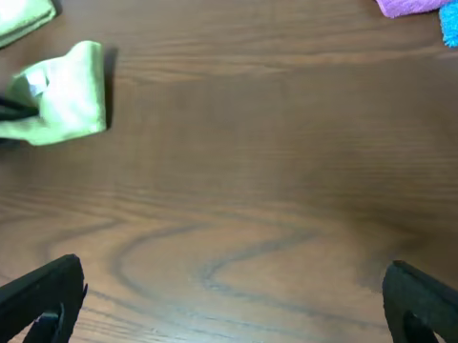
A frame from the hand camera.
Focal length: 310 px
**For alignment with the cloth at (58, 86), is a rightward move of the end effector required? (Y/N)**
N.

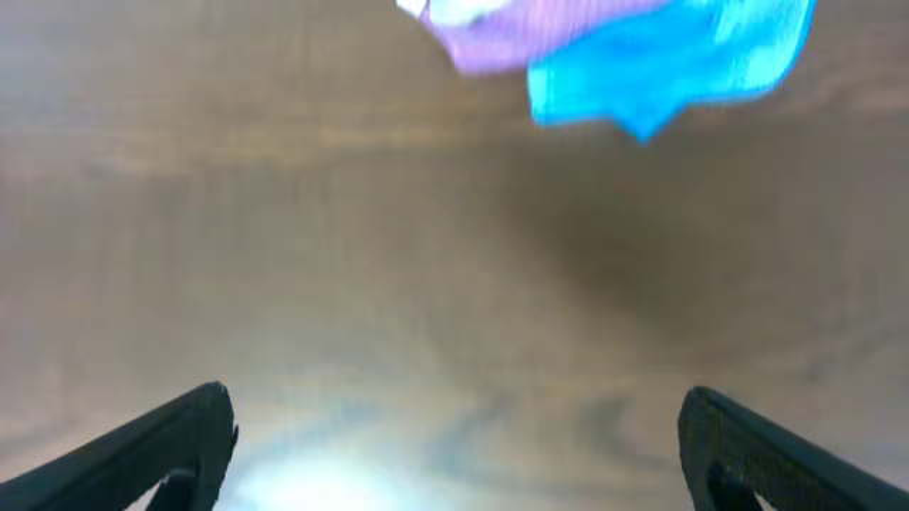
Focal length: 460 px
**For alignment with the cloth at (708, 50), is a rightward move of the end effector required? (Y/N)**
Y.

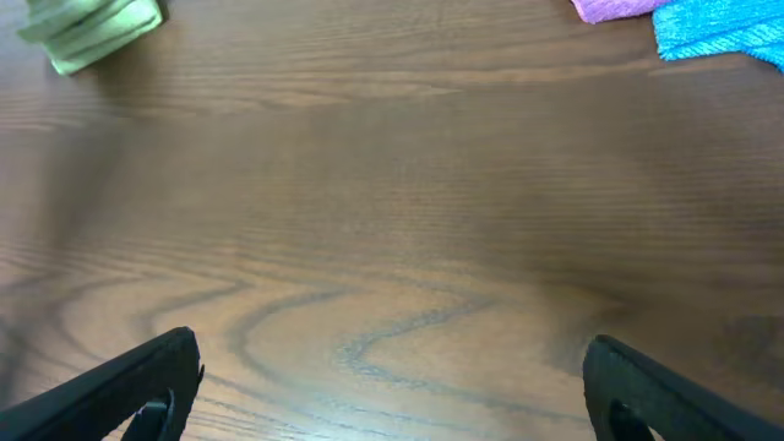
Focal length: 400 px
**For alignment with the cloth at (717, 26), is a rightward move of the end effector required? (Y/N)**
Y.

